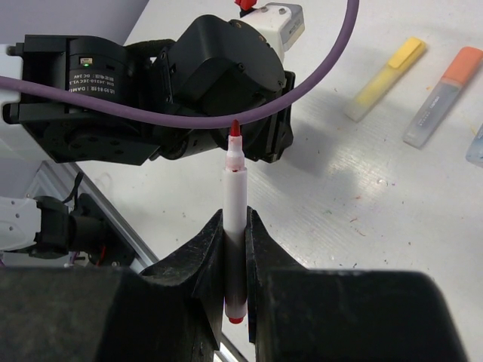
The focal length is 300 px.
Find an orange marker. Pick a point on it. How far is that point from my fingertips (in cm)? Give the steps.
Where the fingertips would meet: pixel (236, 216), depth ≈ 14.9 cm
Orange marker: pixel (443, 96), depth ≈ 32.2 cm
Ahead = object depth − fingertip depth = 32.2 − 14.9 = 17.3 cm
Right of the fingertips ≈ 22.1 cm
Down from the fingertips ≈ -11.0 cm
Distance = √(ahead² + right² + down²) = √(17.3² + 22.1² + (-11.0)²) = 30.1 cm
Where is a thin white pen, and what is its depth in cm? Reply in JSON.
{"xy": [235, 226], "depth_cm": 11.4}
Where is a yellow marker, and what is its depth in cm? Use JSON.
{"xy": [385, 80], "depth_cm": 36.0}
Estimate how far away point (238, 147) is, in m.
0.108
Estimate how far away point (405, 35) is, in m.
0.369
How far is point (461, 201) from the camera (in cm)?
30.6
